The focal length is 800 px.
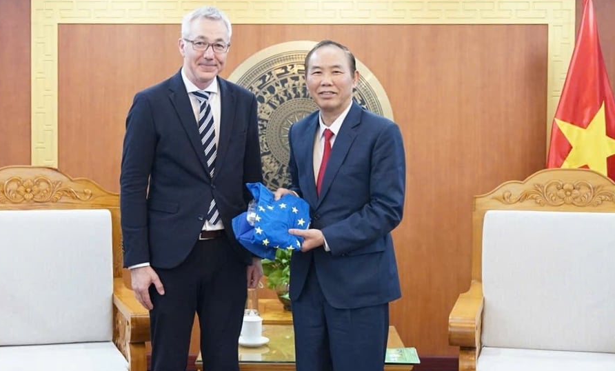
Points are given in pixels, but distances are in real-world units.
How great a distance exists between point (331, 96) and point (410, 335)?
2.33 metres

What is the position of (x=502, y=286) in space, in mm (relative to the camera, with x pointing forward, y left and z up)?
(2821, -685, -354)

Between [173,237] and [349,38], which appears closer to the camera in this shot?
[173,237]

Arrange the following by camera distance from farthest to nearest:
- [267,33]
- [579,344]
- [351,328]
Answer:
[267,33] > [579,344] > [351,328]

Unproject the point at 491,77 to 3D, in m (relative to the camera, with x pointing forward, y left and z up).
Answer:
(4.13, -0.95, 0.56)

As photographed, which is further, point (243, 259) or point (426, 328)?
point (426, 328)

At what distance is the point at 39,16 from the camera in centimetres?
411

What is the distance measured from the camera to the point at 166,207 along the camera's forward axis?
2.27 metres

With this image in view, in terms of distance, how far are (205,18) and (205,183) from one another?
0.46 meters

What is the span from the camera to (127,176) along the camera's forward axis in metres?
2.26

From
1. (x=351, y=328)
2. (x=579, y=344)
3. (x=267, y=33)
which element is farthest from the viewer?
(x=267, y=33)

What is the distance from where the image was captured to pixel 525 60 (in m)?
4.12

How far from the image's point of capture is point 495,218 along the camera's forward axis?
2.86 m

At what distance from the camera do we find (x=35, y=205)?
9.36ft

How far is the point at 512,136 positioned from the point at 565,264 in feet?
4.75

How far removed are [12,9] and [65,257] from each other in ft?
6.01

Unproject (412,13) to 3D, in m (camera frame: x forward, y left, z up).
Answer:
(4.13, -0.54, 0.89)

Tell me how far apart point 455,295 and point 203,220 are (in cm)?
227

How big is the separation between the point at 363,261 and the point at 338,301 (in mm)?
130

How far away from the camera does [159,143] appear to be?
2.29m

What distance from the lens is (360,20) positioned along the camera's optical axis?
4133 millimetres

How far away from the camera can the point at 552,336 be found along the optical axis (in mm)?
2754

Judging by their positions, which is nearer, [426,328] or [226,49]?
[226,49]
